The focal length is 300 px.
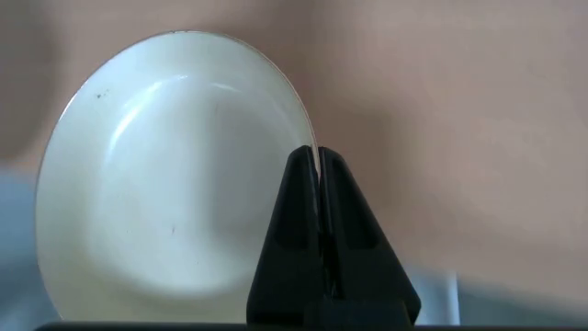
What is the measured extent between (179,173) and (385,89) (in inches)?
5.02

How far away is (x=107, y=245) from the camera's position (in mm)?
170

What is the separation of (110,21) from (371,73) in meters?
0.22

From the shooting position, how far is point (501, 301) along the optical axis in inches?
5.27

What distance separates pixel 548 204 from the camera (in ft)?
0.45

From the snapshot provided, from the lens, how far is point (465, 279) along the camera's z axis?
13.9 cm

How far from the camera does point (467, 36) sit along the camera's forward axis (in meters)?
0.16

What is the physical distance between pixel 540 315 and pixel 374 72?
141 millimetres

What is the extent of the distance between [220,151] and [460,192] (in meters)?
0.13

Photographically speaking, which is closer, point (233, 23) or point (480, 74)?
point (480, 74)

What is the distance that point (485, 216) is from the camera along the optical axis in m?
0.14

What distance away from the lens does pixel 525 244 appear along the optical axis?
135 millimetres

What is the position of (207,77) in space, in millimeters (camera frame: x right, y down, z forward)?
(-48, -49, 170)

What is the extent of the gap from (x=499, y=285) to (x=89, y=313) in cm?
19.5

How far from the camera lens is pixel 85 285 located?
0.16m

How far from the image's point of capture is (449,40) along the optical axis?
16.4 centimetres

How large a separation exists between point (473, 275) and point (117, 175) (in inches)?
7.88

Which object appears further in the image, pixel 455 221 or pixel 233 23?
pixel 233 23

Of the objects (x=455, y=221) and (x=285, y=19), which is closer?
(x=455, y=221)

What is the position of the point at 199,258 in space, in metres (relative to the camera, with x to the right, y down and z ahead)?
(-0.050, 0.052, 0.164)

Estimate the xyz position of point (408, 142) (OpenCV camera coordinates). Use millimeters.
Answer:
(62, -12, 159)
